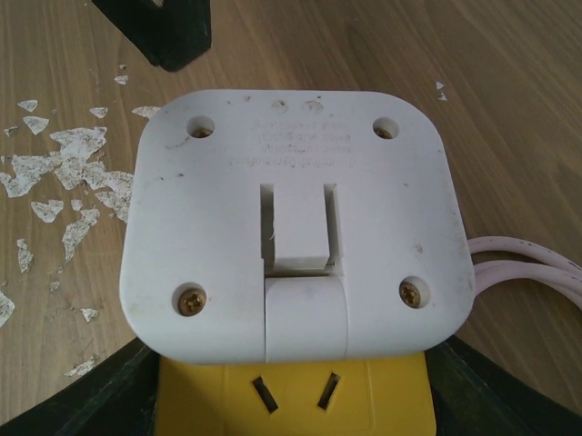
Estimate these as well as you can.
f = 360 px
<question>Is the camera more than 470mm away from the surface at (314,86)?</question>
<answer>No</answer>
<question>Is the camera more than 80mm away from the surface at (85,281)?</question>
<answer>Yes</answer>
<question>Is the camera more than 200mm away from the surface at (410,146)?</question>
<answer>No</answer>
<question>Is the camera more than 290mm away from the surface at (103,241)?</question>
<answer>No</answer>
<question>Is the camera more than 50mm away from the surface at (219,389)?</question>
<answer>Yes</answer>
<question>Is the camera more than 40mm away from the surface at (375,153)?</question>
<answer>Yes</answer>
